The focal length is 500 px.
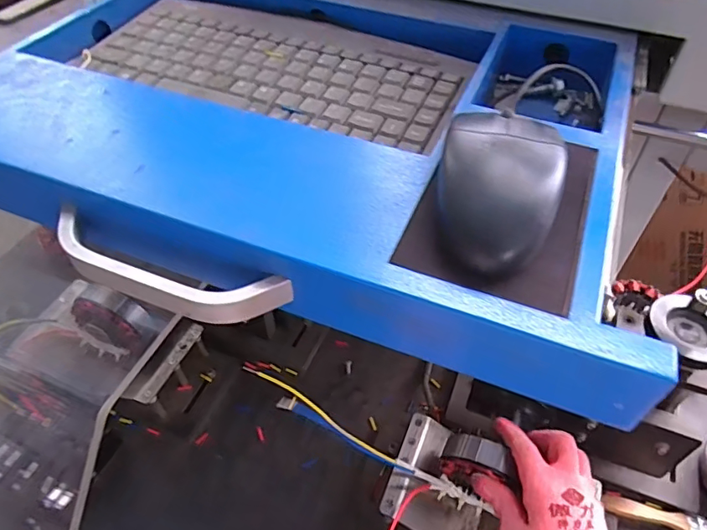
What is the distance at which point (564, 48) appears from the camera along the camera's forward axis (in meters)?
0.388

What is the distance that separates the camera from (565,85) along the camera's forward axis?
39.1 cm

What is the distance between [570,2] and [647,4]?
5.5 centimetres

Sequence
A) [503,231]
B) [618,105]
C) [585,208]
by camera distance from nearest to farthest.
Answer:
[503,231] < [585,208] < [618,105]

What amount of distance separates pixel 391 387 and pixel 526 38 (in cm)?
39.1

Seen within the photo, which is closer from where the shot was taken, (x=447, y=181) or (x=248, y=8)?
(x=447, y=181)

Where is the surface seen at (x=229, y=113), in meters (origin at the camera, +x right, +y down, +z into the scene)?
(-0.082, -0.101, 0.340)

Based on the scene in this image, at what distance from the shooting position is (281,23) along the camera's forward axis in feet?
1.384

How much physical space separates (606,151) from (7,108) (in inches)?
13.86

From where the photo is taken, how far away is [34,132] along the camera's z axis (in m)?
0.293

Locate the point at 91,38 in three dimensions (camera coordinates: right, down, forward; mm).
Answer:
(-207, -180, 409)

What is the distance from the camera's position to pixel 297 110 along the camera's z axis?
13.64 inches

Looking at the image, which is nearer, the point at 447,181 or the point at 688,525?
the point at 447,181

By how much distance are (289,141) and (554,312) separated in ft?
0.656

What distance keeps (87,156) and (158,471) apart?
0.369 meters

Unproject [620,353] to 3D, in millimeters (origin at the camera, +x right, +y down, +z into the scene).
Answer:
(108, 36, 199)

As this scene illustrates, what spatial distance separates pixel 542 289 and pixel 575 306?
0.015 metres

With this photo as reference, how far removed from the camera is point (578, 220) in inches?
9.73

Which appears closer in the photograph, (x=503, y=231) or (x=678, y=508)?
(x=503, y=231)

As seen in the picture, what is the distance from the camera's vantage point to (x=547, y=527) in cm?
34.4

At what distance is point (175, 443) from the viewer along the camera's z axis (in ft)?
1.791

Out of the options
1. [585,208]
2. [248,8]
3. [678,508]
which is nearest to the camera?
[585,208]

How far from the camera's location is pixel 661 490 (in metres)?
0.494
